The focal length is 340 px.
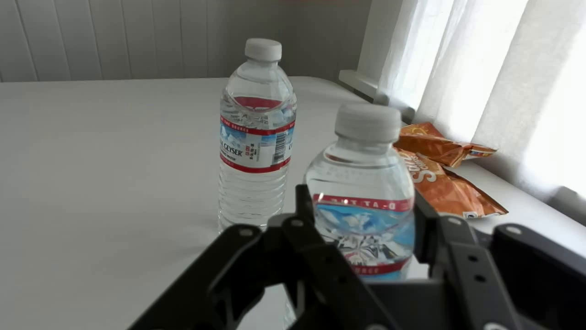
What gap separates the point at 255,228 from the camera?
0.120 m

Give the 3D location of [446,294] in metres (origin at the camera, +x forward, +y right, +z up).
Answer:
(0.091, 0.041, -0.034)

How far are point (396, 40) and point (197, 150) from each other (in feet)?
1.755

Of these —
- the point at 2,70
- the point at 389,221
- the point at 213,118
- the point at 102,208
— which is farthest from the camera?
the point at 2,70

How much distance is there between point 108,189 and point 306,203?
1.095ft

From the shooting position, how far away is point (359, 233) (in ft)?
0.454

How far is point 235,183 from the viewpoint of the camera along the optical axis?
291 millimetres

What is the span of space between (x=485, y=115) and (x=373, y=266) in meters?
0.565

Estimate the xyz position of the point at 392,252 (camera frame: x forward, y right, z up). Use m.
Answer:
(0.139, 0.040, -0.035)

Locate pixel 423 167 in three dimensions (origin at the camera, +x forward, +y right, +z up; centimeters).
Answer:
(43.7, 16.6, -0.1)

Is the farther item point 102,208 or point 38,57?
point 38,57

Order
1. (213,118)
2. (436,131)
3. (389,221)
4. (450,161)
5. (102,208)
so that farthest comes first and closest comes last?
(436,131) > (213,118) > (450,161) > (102,208) > (389,221)

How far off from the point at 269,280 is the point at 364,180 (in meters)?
0.059

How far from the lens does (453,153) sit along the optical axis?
1.701 feet

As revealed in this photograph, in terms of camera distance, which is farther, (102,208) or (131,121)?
(131,121)

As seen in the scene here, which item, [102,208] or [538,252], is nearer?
[538,252]

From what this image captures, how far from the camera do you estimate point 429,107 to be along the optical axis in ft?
2.309

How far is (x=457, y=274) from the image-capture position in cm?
8.9

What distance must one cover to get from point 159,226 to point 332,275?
302mm

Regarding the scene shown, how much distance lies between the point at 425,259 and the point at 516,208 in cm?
42.9

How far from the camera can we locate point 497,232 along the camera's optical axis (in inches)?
4.77

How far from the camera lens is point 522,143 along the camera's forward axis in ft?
1.784

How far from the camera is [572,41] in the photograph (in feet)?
1.544
